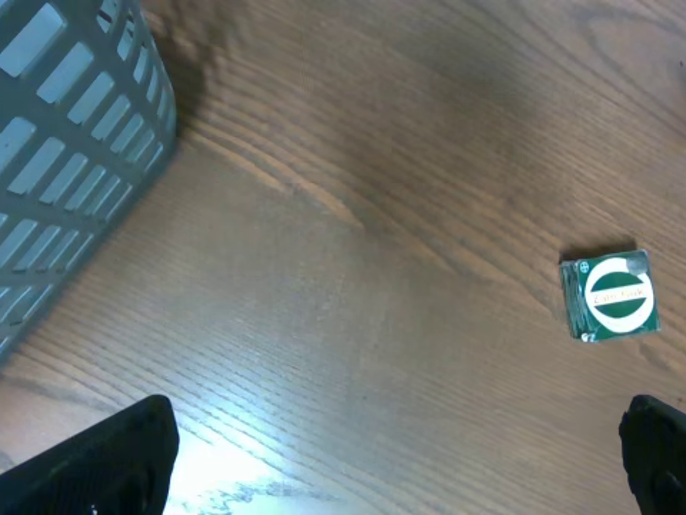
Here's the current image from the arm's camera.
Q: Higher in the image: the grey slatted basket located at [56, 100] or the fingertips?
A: the grey slatted basket located at [56, 100]
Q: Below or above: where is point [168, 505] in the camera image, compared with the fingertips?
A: below
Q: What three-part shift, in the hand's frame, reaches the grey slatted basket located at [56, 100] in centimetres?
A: left by 12.8; up by 4.9; forward by 11.1
